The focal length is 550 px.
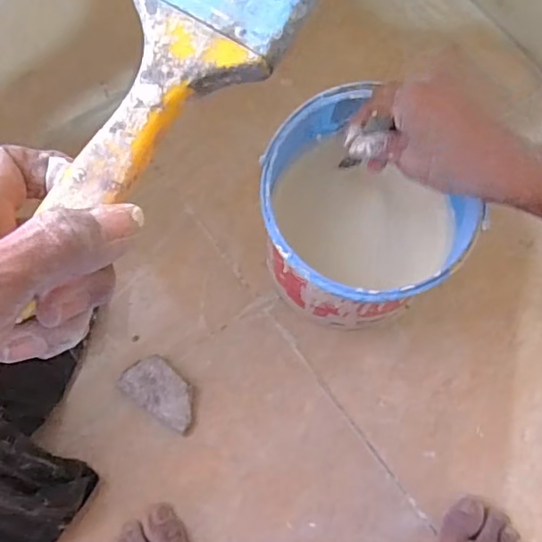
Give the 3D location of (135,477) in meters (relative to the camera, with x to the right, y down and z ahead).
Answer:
(-0.141, 0.215, 0.570)

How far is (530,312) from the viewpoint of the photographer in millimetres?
610

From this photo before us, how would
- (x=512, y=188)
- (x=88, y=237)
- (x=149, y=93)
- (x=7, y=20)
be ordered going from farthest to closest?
(x=7, y=20)
(x=512, y=188)
(x=149, y=93)
(x=88, y=237)

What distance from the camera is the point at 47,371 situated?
57.0 centimetres

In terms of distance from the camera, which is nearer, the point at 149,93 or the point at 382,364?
the point at 149,93

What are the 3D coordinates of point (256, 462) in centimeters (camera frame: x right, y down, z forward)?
(-1.5, 20.1, 57.3)

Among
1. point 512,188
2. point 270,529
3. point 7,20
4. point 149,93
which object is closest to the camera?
point 149,93

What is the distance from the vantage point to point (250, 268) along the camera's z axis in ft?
2.05

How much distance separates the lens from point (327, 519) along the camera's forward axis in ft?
1.80

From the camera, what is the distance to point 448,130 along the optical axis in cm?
35.5

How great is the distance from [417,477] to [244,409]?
19.1cm

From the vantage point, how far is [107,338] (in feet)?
1.97

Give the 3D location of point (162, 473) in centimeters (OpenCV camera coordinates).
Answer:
(-11.3, 21.2, 57.2)

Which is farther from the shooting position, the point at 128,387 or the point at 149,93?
the point at 128,387

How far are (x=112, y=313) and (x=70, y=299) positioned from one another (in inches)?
17.00

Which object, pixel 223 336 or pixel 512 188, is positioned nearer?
pixel 512 188

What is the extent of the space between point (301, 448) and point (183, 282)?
222 millimetres

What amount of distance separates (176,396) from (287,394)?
117mm

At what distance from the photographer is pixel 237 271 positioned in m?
0.62

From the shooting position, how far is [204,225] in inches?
25.11

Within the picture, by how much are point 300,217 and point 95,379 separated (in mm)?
280

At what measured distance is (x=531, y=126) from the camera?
679 mm

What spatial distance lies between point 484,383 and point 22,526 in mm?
482
